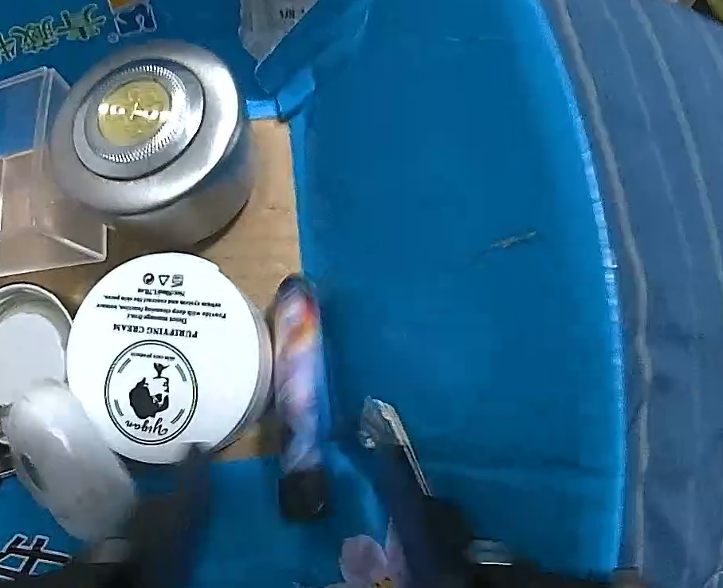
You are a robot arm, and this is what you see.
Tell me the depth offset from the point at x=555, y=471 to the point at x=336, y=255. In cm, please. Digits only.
8.5
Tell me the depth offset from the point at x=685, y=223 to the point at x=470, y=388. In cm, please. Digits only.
-10.3
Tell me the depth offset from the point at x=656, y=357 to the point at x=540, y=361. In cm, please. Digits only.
-10.6
